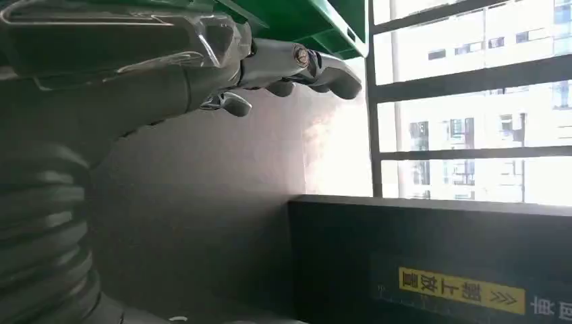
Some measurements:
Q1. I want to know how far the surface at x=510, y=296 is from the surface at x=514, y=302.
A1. roughly 0.2 in

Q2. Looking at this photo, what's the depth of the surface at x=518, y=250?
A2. Depth: 8.7 in.

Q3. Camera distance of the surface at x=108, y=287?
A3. Looks like 6.6 in.

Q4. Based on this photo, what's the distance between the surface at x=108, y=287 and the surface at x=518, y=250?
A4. Around 11.4 in.

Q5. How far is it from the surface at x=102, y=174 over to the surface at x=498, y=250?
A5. About 11.3 in, straight-line.

